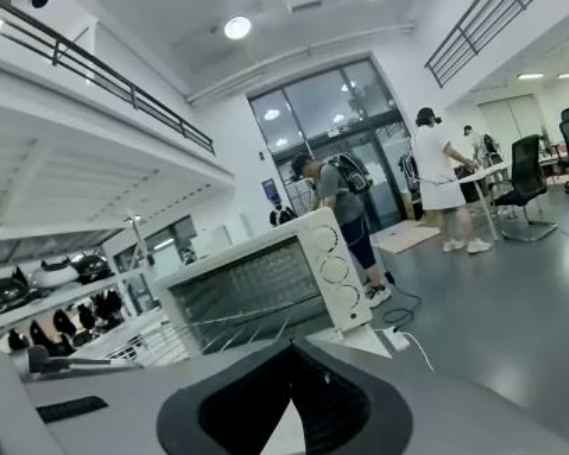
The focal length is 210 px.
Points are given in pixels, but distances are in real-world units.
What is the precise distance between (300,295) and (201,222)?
4.572 meters

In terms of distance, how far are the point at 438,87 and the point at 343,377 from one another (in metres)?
6.039

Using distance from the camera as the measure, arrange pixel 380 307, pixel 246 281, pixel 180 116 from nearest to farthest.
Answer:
pixel 246 281, pixel 380 307, pixel 180 116

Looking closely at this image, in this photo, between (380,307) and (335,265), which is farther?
(380,307)

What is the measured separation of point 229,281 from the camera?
0.651m

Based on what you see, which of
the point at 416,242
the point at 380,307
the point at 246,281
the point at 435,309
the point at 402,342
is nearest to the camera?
the point at 246,281

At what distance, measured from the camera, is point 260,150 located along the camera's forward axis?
457.4cm

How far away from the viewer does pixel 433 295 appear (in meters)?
1.511

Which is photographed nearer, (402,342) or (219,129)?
(402,342)

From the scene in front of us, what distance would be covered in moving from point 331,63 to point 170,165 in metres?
4.328

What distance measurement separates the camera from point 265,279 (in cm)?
64.3

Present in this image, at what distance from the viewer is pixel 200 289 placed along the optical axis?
53.7cm

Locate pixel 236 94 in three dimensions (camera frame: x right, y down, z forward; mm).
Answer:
(-1163, -3191, 4589)

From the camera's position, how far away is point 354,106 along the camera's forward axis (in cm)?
442.2

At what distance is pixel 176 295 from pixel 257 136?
470.6 centimetres

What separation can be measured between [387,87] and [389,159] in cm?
184.5

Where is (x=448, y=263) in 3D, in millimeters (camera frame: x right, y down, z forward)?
(1736, 360, 1867)

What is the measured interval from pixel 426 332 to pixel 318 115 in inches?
186.86

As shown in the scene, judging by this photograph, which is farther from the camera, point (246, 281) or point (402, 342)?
point (402, 342)

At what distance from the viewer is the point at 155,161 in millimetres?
2358

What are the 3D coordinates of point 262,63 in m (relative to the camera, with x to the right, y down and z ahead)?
(-0.501, -3.603, 4.028)

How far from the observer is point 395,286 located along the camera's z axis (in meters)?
1.942

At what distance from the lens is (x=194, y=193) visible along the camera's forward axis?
472.1 cm
